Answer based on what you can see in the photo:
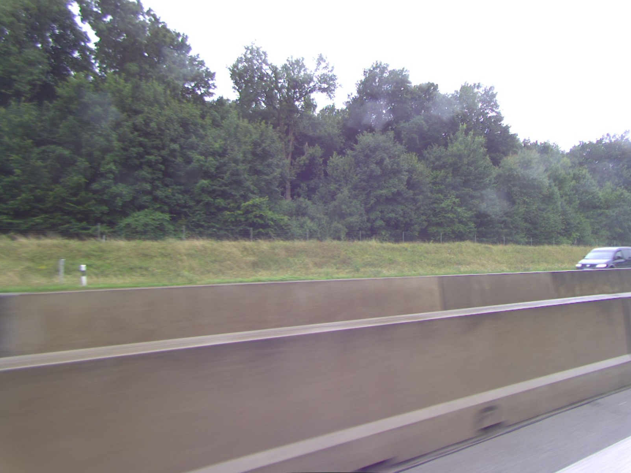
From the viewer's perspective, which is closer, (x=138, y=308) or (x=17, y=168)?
(x=138, y=308)

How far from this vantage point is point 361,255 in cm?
3139

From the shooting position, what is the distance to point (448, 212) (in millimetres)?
48898

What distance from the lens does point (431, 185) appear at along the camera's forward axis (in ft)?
173

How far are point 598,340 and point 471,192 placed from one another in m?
53.2

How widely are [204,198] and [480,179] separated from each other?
38.2 metres

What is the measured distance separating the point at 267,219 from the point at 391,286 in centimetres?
3221

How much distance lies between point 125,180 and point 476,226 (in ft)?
142

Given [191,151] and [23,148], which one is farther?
[191,151]

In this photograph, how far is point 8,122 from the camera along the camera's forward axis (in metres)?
31.2

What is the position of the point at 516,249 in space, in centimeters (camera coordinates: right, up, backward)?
(2238, -140, -4191)

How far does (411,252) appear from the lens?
33979mm

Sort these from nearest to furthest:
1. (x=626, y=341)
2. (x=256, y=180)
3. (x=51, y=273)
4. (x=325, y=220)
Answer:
(x=626, y=341) < (x=51, y=273) < (x=256, y=180) < (x=325, y=220)

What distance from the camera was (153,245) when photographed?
25682 millimetres

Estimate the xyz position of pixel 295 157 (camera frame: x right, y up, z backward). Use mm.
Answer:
(-2869, 11205, -57535)

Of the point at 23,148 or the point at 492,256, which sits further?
the point at 492,256

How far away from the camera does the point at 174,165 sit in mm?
35672

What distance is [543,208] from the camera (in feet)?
202

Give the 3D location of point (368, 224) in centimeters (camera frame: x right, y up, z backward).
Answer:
(648, 137, -4743)

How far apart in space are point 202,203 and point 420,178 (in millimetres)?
27024

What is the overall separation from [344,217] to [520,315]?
4033cm

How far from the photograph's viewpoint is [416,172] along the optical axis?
4968cm

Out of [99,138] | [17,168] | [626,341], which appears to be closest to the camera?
[626,341]
